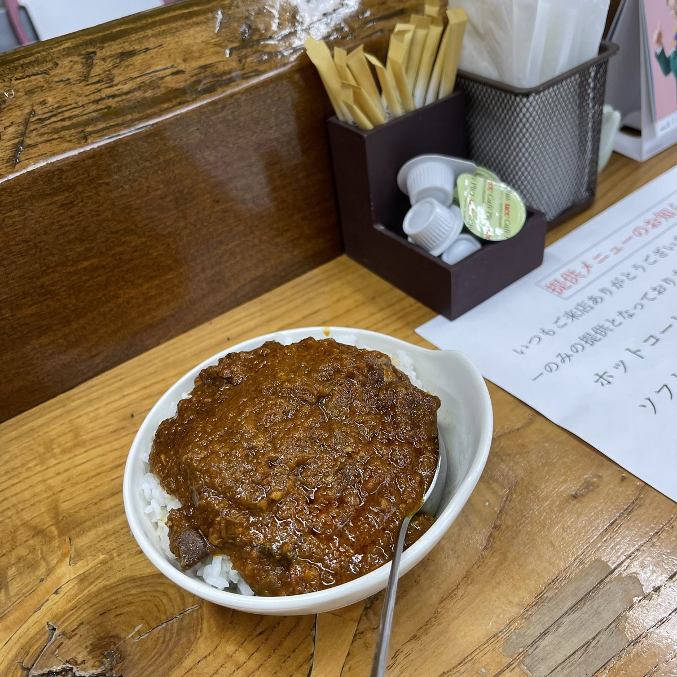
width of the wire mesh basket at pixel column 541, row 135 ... 9 cm
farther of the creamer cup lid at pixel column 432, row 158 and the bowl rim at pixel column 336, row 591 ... the creamer cup lid
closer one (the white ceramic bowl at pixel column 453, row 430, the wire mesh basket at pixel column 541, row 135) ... the white ceramic bowl
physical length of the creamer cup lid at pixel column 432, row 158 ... 5 cm
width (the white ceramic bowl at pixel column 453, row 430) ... 19 cm
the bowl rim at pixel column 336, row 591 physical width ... 17 cm
